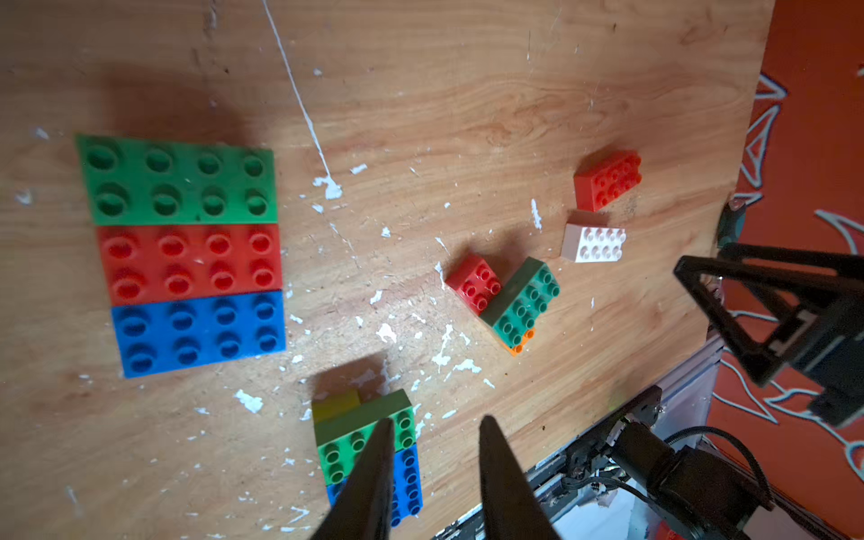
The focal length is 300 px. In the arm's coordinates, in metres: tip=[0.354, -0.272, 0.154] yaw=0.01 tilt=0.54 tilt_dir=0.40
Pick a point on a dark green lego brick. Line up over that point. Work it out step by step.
Dark green lego brick: pixel (151, 182)
Where the gripper would land: (343, 292)
Gap right in the image ≈ -0.077 m
Gap up in the image ≈ 0.071 m
Image right, in the arm's axes = (cos(yaw), sin(yaw)) = (cos(0.01), sin(0.01)) = (1.000, 0.010)
Image up, in the arm's axes = (-sin(yaw), cos(yaw)) = (-0.010, 1.000)
Move = gap right × image right + gap up × image up = -0.077 × (1.000, 0.010) + 0.071 × (-0.010, 1.000) = (-0.078, 0.070) m
Target = tip + move = (0.354, -0.272) + (-0.078, 0.070) = (0.276, -0.202) m
Distance to move = √((-0.078)² + 0.070²) = 0.105 m
Lined up before moving (within 0.02 m)? 0.105 ≥ 0.02, so no
